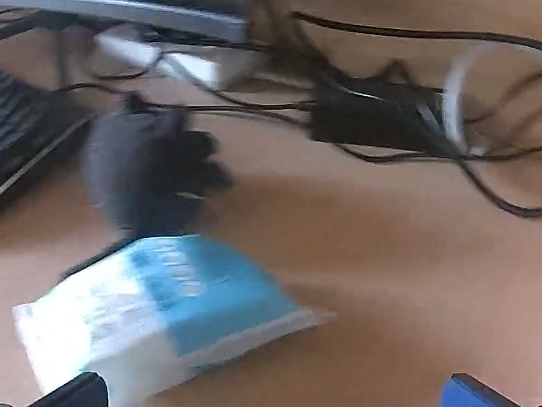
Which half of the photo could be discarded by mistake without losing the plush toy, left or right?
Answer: Right
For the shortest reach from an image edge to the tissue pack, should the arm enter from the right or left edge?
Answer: Left
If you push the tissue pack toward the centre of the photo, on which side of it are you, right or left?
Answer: Left
